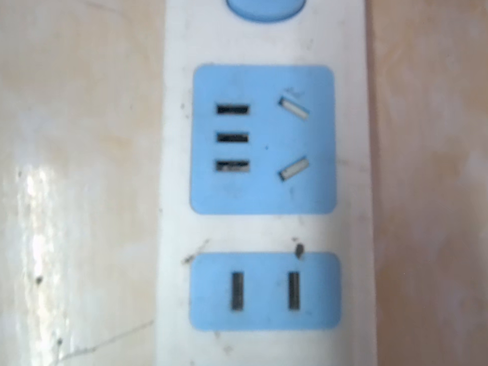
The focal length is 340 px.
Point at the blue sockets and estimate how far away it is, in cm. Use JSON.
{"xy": [263, 140], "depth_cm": 8.0}
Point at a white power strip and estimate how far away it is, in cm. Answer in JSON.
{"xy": [267, 233], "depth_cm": 7.7}
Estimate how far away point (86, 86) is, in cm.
10.6
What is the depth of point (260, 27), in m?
0.085
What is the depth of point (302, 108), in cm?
8.2
